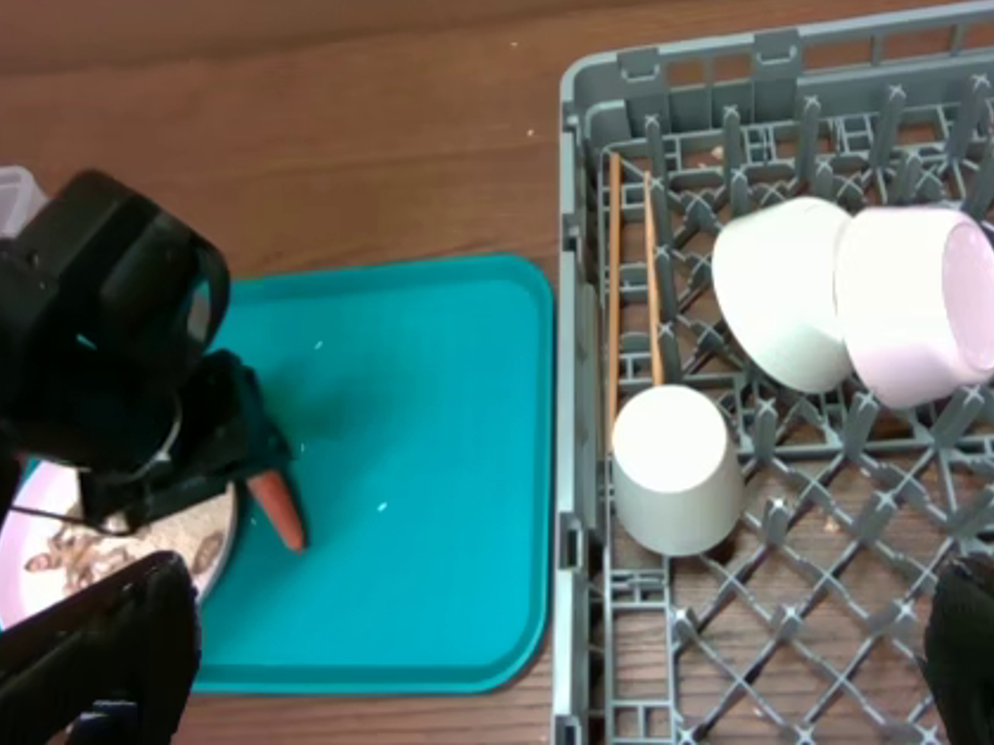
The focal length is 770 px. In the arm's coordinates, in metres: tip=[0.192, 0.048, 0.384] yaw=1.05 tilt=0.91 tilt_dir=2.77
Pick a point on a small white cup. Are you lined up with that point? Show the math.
Small white cup: pixel (679, 485)
Where the gripper would land if lowered vertically: (688, 683)
Gap right in the picture ≈ 0.006 m
Gap up in the picture ≈ 0.083 m
Picture right, in the arm's axes = (cos(yaw), sin(yaw)) = (cos(1.05), sin(1.05)) = (0.498, 0.867)
Picture up, in the arm's axes = (-sin(yaw), cos(yaw)) = (-0.867, 0.498)
Move = gap right * picture right + gap up * picture up = 0.006 * (0.498, 0.867) + 0.083 * (-0.867, 0.498) = (-0.069, 0.047) m
Goal = tip + move = (0.192, 0.048) + (-0.069, 0.047) = (0.123, 0.095) m
Distance to move = sqrt((-0.069)^2 + 0.047^2) = 0.083 m
Lined up (within 0.02 m)? 0.083 >= 0.02, so no
